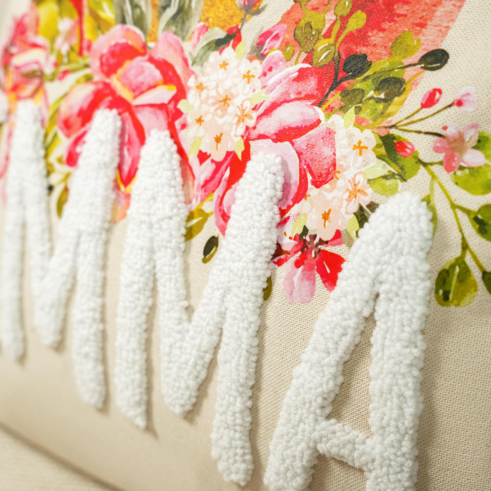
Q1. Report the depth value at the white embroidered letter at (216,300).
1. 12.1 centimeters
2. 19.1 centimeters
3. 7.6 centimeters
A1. 2

